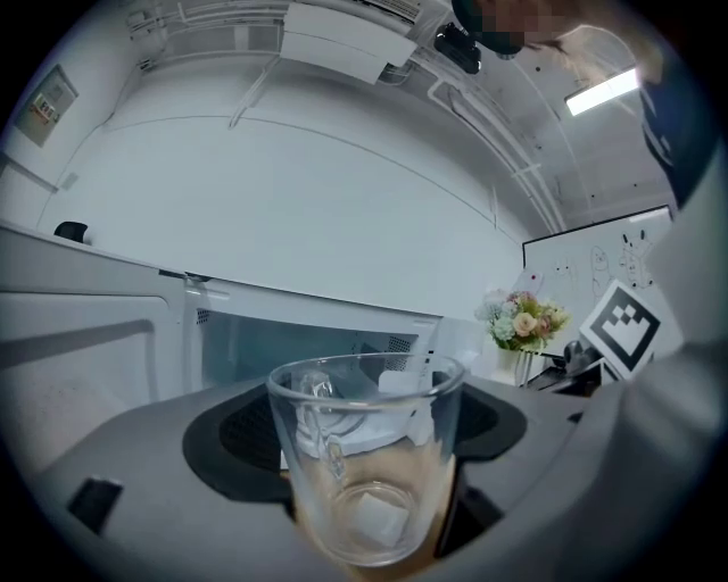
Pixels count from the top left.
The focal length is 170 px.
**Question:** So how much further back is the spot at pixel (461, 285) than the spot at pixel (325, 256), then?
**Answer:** 16.6 inches.

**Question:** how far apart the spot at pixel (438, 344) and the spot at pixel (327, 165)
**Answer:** 47.9 inches.

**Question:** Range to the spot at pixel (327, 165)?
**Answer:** 38.2 inches.

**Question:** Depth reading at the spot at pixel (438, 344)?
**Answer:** 10.1 inches.

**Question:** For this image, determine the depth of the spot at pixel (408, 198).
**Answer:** 47.2 inches.

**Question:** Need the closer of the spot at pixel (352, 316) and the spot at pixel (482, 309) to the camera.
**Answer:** The spot at pixel (352, 316).

